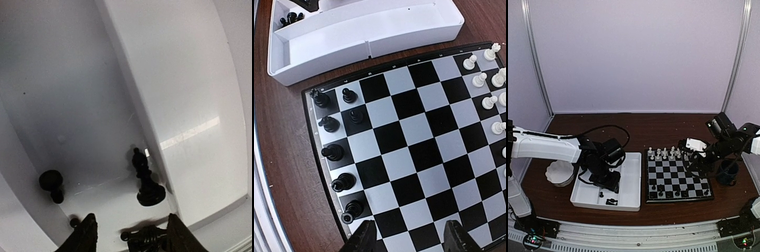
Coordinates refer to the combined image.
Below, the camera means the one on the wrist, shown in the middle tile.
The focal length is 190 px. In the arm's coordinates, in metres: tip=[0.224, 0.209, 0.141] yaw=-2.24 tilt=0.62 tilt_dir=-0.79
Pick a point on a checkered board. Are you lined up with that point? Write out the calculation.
Checkered board: at (421, 147)
Spot straight below the gripper: (401, 198)
Error right in the image ≈ 0.024 m
Error up in the image ≈ 0.057 m
Image right, in the arm's axes = (cos(yaw), sin(yaw)) = (cos(-2.24), sin(-2.24)) = (-0.620, -0.784)
Image up, in the arm's axes = (-sin(yaw), cos(yaw)) = (0.784, -0.620)
Move = error right * image right + error up * image up = 0.024 * (-0.620, -0.784) + 0.057 * (0.784, -0.620) = (0.030, -0.054) m
Target = tip + move = (0.224, 0.209) + (0.030, -0.054) = (0.254, 0.155) m
Length of the move = sqrt(0.030^2 + (-0.054)^2) = 0.062 m
Lined up (within 0.02 m)? 0.062 >= 0.02, so no
